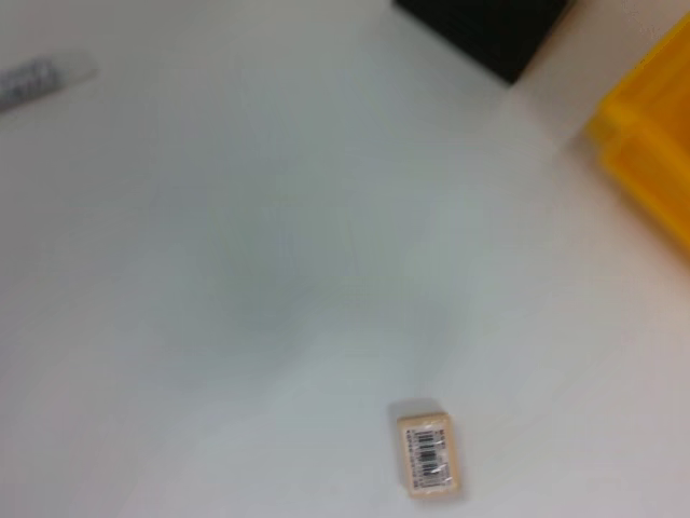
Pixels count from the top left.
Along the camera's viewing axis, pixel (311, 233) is 11.5 inches out.
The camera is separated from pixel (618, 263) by 11.4 inches.
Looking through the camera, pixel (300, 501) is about 10.9 inches away.
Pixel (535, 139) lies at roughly 11.8 inches from the camera.
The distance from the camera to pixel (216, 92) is 12.0 inches.
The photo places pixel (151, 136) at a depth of 11.8 inches.
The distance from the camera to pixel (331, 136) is 11.8 inches.
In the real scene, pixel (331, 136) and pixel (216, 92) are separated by 2.3 inches, point to point.
